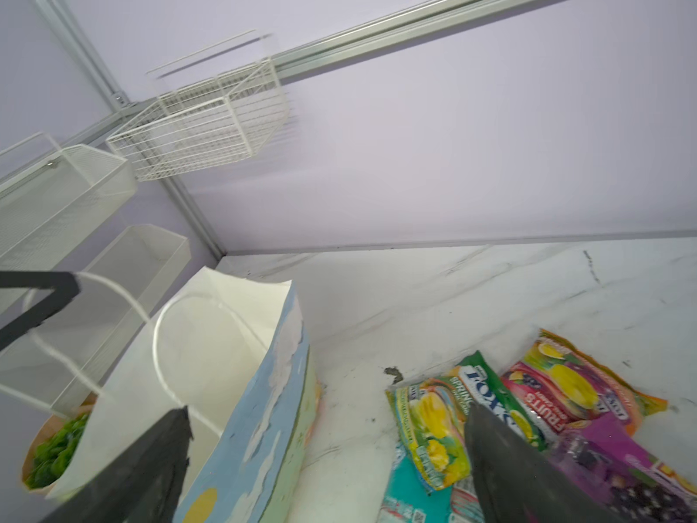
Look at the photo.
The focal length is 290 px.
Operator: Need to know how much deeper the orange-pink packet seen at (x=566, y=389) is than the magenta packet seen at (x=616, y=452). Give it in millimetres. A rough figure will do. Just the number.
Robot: 81
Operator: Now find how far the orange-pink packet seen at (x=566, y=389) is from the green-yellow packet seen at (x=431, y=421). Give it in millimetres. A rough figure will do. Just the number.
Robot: 167
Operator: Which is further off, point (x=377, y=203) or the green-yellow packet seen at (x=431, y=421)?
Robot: point (x=377, y=203)
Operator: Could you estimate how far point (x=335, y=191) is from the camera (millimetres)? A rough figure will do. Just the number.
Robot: 639
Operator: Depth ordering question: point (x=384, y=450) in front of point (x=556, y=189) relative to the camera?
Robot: yes
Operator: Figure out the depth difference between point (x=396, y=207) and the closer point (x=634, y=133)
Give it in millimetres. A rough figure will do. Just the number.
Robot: 169
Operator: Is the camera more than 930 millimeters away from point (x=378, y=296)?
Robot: no
